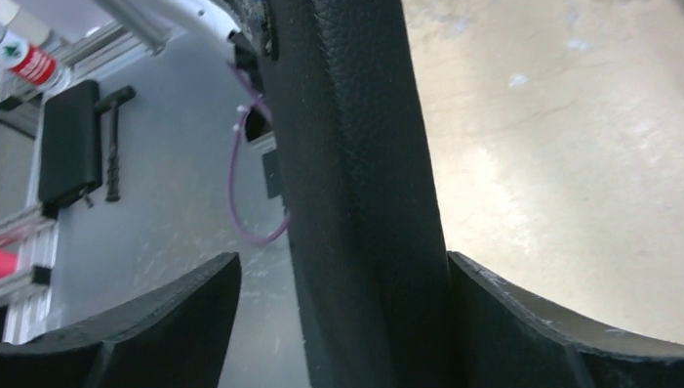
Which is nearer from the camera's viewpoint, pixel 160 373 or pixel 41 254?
pixel 160 373

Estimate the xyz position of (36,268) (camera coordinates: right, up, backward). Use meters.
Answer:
(-0.449, -0.109, -0.619)

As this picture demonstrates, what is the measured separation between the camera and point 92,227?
635 millimetres

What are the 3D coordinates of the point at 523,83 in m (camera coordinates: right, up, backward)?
(0.194, 0.118, -0.449)

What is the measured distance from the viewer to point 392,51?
3.96 inches

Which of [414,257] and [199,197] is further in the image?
[199,197]

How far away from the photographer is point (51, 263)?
0.642m

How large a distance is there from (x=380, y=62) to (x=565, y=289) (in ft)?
1.126

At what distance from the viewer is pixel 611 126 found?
398mm

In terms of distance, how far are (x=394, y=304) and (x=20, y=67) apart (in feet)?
2.988

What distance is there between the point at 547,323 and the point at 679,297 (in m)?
0.342

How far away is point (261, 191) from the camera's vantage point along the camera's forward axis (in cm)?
53.0

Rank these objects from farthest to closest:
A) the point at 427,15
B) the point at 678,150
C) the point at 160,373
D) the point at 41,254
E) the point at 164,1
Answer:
the point at 41,254 → the point at 427,15 → the point at 164,1 → the point at 678,150 → the point at 160,373

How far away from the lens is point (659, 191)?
36.3 centimetres

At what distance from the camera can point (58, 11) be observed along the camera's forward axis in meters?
0.885

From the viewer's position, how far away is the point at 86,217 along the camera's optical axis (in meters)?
0.647

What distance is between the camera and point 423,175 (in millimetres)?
107

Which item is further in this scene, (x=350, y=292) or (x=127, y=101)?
(x=127, y=101)

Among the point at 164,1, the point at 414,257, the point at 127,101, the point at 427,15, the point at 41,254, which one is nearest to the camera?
the point at 414,257

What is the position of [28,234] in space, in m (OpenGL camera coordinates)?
(-0.508, -0.065, -0.683)

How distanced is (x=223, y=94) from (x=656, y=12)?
0.534m

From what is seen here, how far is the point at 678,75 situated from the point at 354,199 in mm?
438

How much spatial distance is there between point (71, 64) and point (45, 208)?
1.143 ft
